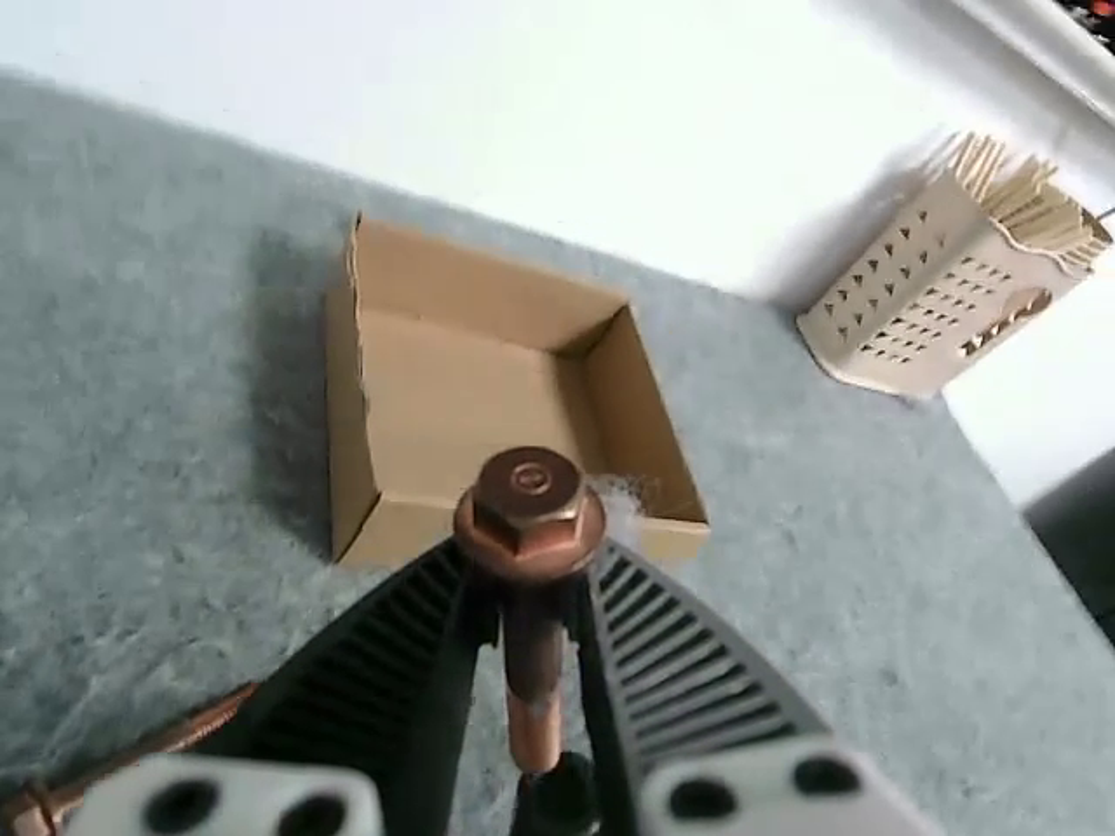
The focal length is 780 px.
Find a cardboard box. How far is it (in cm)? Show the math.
Position in the image: (466, 356)
Edges: (328, 393), (655, 385)
Span in pixels = √((655 − 328)² + (393 − 385)²) = 327 px
True span ≈ 16.1 cm
Distance from the camera = focal length × true span ÷ span in pixels = 780 × 16.1 ÷ 327 = 38.4 cm
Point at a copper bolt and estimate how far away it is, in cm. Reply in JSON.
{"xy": [37, 810], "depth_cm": 19.7}
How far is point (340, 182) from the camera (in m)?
0.444
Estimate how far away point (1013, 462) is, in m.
0.888
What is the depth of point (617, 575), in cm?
11.0
